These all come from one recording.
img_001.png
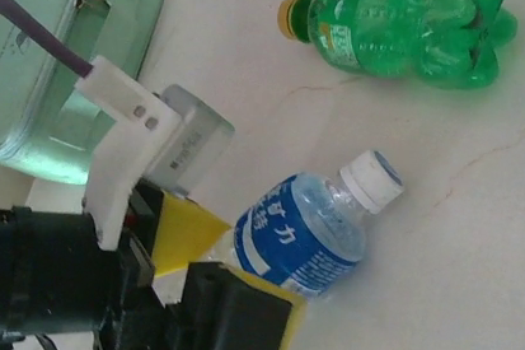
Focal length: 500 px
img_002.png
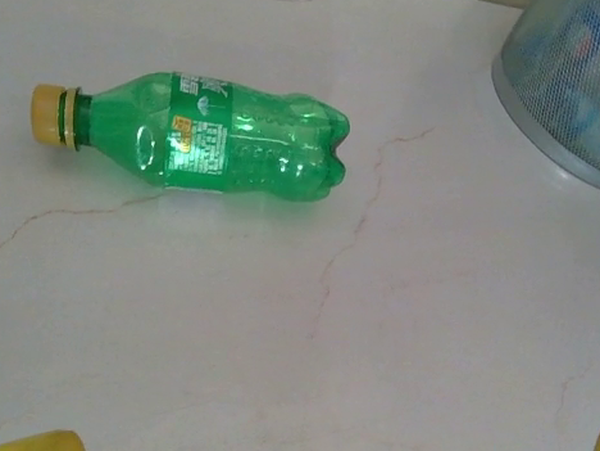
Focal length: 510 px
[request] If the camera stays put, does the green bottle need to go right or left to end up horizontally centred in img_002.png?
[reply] right
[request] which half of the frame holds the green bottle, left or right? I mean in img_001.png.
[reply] right
